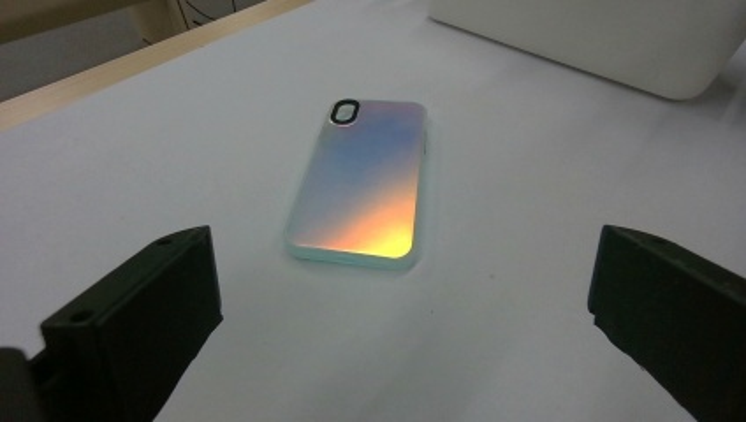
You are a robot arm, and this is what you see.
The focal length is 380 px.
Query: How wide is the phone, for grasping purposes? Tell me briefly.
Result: To grasp the phone, the gripper must open about 3.0 inches.
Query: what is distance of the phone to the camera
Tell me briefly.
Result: The estimated depth of the phone from the camera is 9.9 inches.
